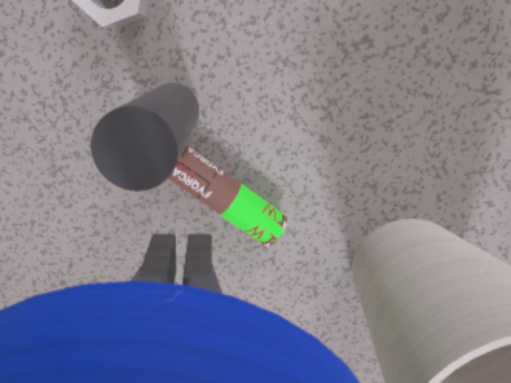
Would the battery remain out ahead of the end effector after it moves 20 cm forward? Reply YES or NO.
NO
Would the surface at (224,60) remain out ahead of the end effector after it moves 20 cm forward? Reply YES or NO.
NO
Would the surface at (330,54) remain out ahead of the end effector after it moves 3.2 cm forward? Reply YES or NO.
YES
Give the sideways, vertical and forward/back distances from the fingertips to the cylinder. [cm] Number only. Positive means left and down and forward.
(1.1, -4.0, 0.3)
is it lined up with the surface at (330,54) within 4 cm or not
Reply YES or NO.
NO
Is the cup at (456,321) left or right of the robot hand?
right
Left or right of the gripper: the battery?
right
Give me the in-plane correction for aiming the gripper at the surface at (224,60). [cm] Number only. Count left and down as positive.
(-1.7, -6.4)
